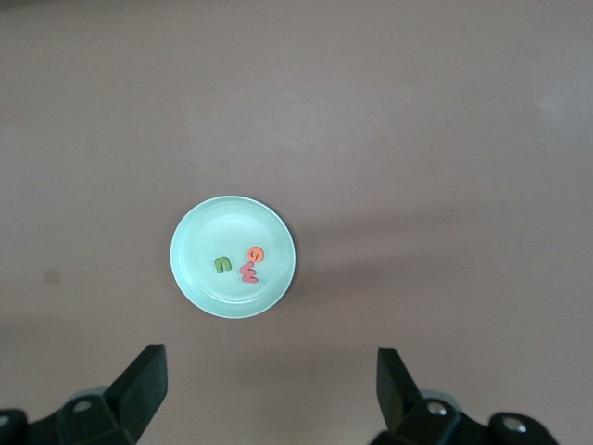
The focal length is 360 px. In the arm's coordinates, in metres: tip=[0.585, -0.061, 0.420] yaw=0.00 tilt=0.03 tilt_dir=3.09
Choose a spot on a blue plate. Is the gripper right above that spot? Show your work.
Blue plate: pixel (223, 238)
Where the gripper would land: (298, 231)
Offset right in the image: about -0.122 m
Offset up in the image: about -0.012 m
Image right, in the arm's axes = (cos(yaw), sin(yaw)) = (cos(0.00), sin(0.00)) = (1.000, 0.000)
Image up, in the arm's axes = (-sin(yaw), cos(yaw)) = (0.000, 1.000)
Move = offset right * image right + offset up * image up = -0.122 * (1.000, 0.000) + (-0.012) * (0.000, 1.000) = (-0.122, -0.012) m
New position = tip + move = (0.585, -0.061) + (-0.122, -0.012) = (0.463, -0.073) m
Length of the move = sqrt((-0.122)^2 + (-0.012)^2) = 0.123 m
Lined up (within 0.02 m)? 0.123 >= 0.02, so no
